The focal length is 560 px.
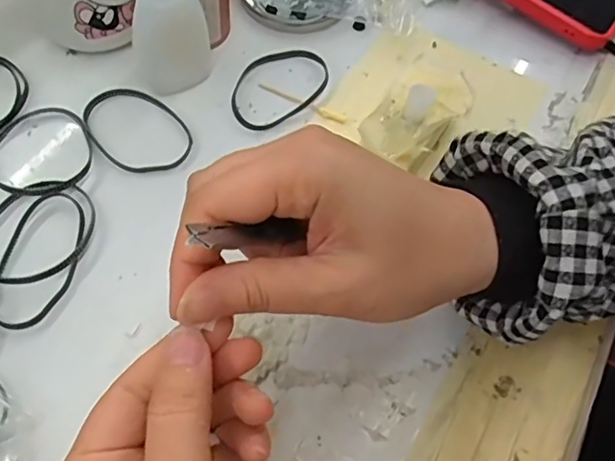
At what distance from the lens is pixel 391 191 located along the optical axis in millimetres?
191

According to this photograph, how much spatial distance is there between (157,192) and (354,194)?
155 mm

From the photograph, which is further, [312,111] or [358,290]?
[312,111]

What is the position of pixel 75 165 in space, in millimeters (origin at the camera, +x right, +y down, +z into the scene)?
(-129, -36, 307)

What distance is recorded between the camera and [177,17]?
0.30m

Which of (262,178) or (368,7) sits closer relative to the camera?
(262,178)

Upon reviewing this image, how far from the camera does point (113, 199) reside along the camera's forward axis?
30.3 cm

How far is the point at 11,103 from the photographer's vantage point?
317 mm

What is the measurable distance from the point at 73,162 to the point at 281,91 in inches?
5.18

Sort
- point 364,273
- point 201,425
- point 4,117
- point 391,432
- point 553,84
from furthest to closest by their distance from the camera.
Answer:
point 553,84, point 4,117, point 391,432, point 364,273, point 201,425

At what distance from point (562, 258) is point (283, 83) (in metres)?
0.21

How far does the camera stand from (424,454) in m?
0.26

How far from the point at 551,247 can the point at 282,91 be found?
7.98 inches

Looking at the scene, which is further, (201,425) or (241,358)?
(241,358)

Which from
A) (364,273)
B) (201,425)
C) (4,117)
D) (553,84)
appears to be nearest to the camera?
(201,425)

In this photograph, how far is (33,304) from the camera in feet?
0.88

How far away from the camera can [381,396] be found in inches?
10.49

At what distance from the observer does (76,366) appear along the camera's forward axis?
25.9cm

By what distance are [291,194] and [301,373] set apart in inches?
4.43

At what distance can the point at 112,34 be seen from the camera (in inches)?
13.17

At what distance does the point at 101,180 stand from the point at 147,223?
1.52 inches

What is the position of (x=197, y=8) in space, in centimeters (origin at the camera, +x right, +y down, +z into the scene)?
(-6.1, -12.3, 31.1)

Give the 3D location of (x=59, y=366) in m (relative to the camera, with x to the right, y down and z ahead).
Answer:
(-0.116, 0.064, 0.258)
